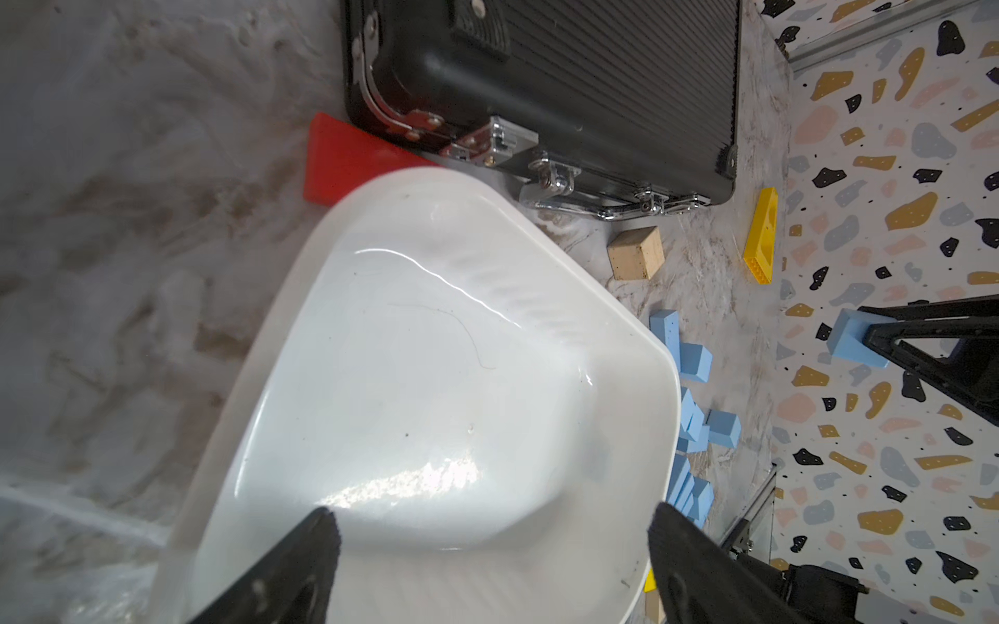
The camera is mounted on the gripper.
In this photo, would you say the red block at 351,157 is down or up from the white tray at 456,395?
Up.

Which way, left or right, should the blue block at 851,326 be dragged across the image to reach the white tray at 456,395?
Left.

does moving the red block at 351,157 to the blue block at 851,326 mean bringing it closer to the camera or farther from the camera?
Farther.

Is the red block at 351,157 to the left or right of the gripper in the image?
Left.

